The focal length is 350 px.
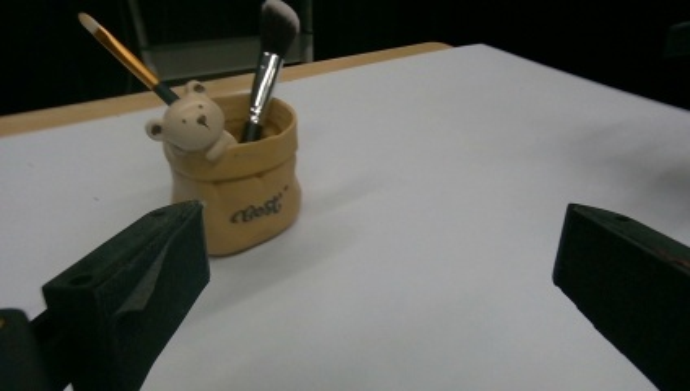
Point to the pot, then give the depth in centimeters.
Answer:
[241,184], 19.5 centimeters

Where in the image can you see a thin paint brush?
(122,52)

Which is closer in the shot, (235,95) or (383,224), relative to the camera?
(235,95)

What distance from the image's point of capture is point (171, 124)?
161 millimetres

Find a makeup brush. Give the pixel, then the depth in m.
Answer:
(269, 49), 0.223 m

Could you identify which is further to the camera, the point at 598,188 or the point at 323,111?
the point at 323,111

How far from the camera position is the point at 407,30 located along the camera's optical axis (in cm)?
146.1

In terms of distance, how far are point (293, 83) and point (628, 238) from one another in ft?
1.39

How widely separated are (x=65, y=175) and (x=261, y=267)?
0.626ft

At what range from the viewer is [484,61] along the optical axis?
0.57 m

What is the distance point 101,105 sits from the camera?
0.41m

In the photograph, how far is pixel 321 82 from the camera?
45.8 cm

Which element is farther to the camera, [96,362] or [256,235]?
[256,235]

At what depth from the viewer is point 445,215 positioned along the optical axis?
26.6 centimetres

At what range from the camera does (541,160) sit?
0.34m

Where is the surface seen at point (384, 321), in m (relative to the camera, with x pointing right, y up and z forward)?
(0.021, -0.069, 0.193)

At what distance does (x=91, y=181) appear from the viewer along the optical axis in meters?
0.27

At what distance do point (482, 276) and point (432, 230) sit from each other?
0.153ft

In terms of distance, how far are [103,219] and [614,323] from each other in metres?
0.28

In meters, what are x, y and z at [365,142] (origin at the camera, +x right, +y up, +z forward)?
(0.019, 0.052, 0.345)
